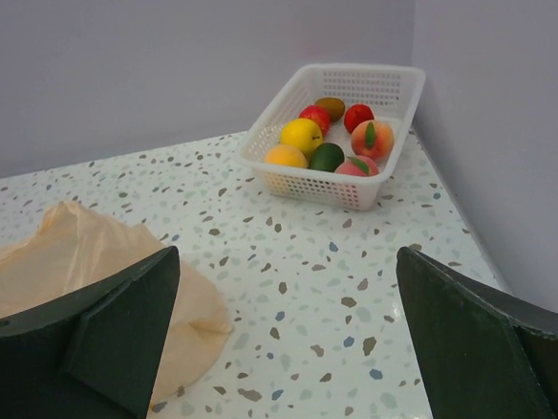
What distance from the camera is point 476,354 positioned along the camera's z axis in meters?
0.08

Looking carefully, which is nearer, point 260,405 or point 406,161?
point 260,405

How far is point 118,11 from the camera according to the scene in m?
0.71

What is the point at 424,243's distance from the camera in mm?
555

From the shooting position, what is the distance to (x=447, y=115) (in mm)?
653

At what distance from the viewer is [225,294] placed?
1.837ft

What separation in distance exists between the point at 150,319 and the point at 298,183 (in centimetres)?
50.3

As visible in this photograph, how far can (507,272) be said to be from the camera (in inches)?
20.63

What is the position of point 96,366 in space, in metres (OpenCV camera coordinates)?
(-0.042, 0.036, 0.087)

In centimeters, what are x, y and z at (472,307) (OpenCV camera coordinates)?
(4.5, 2.3, 8.6)

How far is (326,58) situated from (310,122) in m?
0.19

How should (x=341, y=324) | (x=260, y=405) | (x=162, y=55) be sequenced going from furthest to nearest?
1. (x=162, y=55)
2. (x=341, y=324)
3. (x=260, y=405)

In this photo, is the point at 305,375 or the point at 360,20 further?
the point at 360,20

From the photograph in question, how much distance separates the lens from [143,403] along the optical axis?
0.377 feet

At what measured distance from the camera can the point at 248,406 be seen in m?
0.44

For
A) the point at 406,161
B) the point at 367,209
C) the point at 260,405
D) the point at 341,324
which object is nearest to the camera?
the point at 260,405

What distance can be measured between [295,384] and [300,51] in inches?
24.89

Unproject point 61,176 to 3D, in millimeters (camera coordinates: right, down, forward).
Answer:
(-499, -76, 872)

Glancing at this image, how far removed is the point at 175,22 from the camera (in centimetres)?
73.1

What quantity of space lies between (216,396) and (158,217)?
0.36 metres

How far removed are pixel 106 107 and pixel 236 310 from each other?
0.58m

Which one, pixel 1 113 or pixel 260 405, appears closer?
pixel 260 405

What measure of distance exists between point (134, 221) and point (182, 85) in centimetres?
31.5
